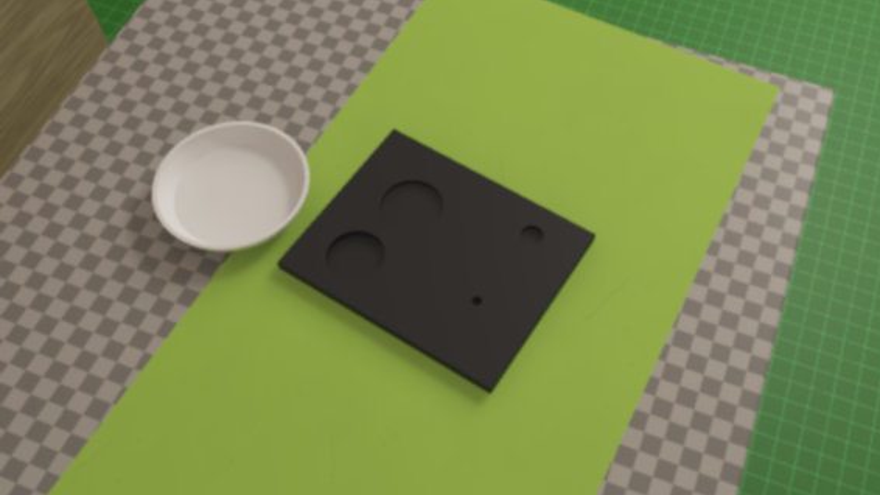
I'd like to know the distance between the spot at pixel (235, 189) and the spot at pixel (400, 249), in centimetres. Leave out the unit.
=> 12
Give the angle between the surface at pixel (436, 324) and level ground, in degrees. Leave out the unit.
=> 0
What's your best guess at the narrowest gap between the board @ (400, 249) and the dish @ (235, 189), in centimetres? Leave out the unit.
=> 1
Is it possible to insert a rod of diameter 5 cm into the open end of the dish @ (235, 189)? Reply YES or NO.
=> YES
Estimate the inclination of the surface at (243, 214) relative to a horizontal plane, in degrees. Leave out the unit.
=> 0
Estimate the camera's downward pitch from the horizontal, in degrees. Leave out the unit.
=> 59
